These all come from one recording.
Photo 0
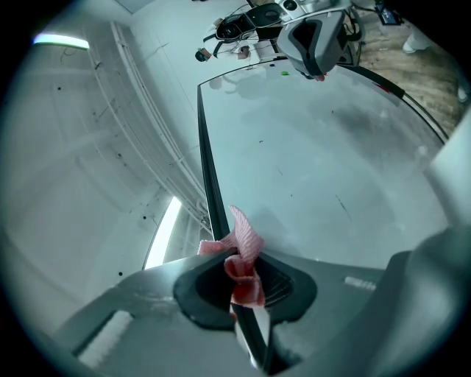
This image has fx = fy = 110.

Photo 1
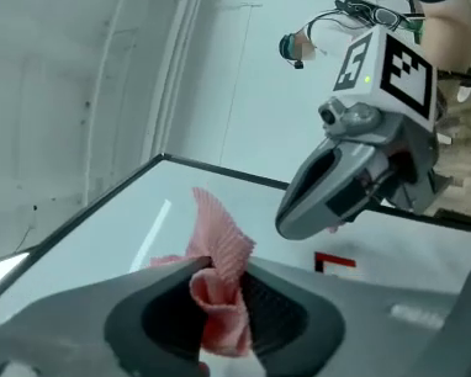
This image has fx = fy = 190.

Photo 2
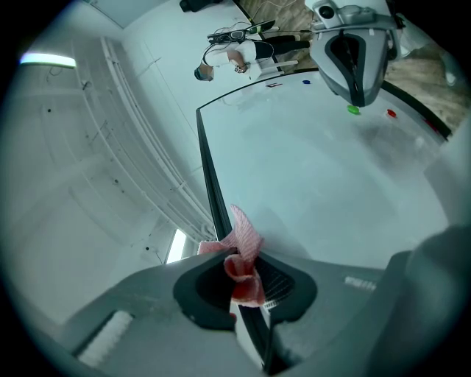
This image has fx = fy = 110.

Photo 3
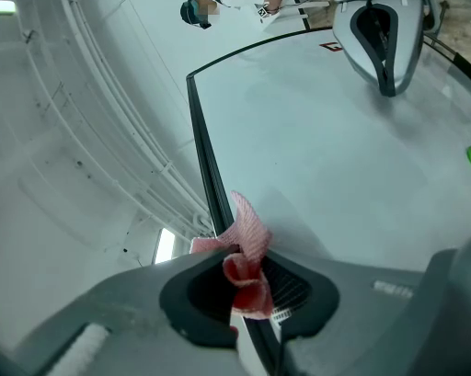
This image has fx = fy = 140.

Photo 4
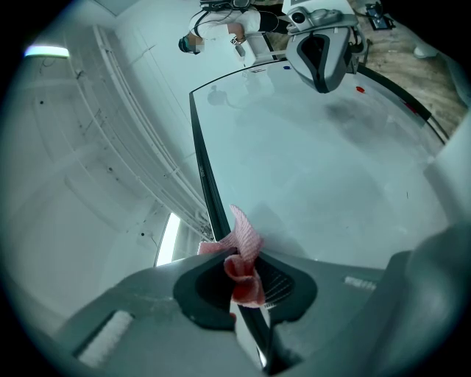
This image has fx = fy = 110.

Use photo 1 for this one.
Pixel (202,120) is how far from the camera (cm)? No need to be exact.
211 centimeters

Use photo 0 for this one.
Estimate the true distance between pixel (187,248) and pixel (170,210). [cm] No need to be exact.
132 centimeters

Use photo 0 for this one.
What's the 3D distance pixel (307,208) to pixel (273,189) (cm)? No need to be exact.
5 centimeters

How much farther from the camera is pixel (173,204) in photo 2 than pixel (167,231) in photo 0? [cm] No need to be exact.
90 centimeters

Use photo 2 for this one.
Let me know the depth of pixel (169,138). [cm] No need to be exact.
190 centimeters

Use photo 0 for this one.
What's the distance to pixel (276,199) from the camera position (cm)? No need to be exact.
12 centimeters

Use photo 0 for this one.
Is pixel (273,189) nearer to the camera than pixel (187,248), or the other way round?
pixel (273,189)

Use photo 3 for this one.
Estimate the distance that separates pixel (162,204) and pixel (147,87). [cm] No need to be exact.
179 centimeters

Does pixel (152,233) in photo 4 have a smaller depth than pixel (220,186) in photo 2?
no

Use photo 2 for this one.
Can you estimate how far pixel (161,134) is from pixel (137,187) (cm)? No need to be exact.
128 centimeters

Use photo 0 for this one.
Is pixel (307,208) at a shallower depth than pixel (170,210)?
yes

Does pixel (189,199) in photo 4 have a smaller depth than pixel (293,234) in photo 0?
no

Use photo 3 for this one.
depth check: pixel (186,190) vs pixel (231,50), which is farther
pixel (186,190)

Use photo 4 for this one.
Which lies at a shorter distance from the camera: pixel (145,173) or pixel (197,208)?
pixel (145,173)

